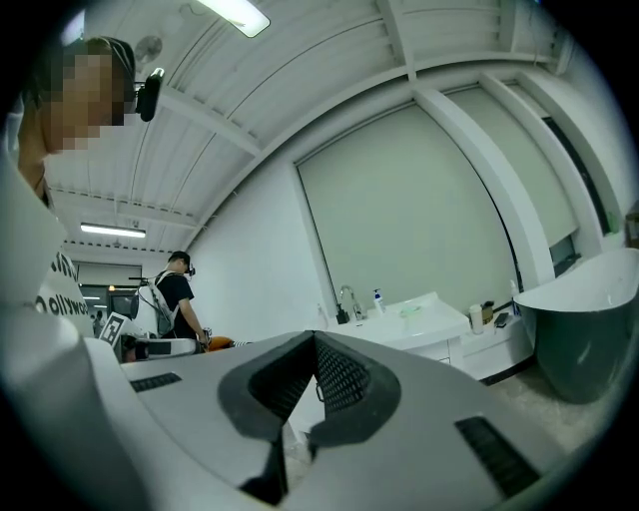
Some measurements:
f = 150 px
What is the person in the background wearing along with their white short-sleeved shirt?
The short-sleeved shirt on the person in the background is black, not white, and they also have a pack on their back.
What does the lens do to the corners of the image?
It leaves them dark, with a rounded fisheye look
Which of these two is further from the camera: the surface at column 223, row 344, the surface at column 272, row 122?
the surface at column 223, row 344
Where along the depth axis is the vanity @ column 419, row 329, counting from the camera?
1.5 ft
Tell me the distance from the viewpoint to the surface at column 315, row 173.
5.0 ft
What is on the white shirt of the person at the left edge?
Black lettering
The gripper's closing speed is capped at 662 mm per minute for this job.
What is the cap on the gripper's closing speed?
The gripper's closing speed is capped at 662 mm per minute.
